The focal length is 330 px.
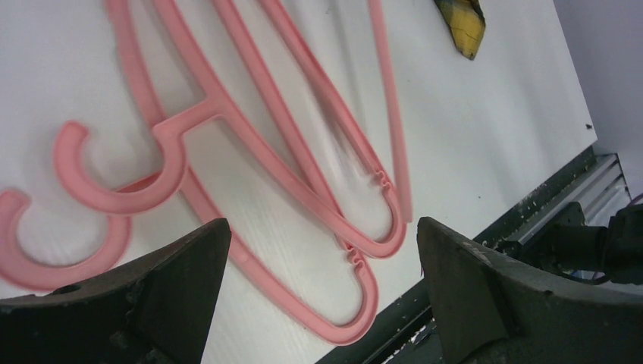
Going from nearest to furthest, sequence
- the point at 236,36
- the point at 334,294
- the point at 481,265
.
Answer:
the point at 481,265, the point at 236,36, the point at 334,294

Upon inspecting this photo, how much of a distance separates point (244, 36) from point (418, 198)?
0.244m

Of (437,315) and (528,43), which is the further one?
(528,43)

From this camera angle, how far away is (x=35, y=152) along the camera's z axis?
0.695 feet

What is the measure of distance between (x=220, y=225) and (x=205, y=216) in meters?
0.129

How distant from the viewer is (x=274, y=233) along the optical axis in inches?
11.20

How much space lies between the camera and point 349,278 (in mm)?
316

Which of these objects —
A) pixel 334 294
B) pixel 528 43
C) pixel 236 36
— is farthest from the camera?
pixel 528 43

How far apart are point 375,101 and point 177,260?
0.300 metres

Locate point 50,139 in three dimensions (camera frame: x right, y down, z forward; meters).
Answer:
(-0.184, -0.029, 0.216)

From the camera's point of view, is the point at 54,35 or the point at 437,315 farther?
the point at 54,35

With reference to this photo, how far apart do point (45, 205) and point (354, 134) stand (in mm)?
250

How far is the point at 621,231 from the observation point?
39.2 cm

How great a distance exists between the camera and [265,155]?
27.5 centimetres

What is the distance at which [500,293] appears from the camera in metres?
0.079

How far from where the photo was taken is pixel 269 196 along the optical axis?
0.286 meters

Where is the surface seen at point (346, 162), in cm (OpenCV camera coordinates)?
(2.0, -2.0, 32.8)

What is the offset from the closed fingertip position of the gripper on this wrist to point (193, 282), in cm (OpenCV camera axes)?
(-4.2, 1.4, -4.1)

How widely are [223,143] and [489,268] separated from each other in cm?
23.2

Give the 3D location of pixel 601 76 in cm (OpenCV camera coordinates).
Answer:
(51.6, -20.1, 60.9)

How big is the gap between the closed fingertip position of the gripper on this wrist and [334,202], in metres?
0.160

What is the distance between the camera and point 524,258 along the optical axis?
0.447m

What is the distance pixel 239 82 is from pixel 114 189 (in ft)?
0.427

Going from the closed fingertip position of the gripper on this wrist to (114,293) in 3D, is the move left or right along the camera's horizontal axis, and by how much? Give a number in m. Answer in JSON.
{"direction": "left", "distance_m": 0.044}

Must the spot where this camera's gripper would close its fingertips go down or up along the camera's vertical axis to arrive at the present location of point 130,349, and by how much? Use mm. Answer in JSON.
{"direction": "down", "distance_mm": 19}

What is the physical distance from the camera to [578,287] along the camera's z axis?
7.2cm

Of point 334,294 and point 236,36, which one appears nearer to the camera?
point 236,36
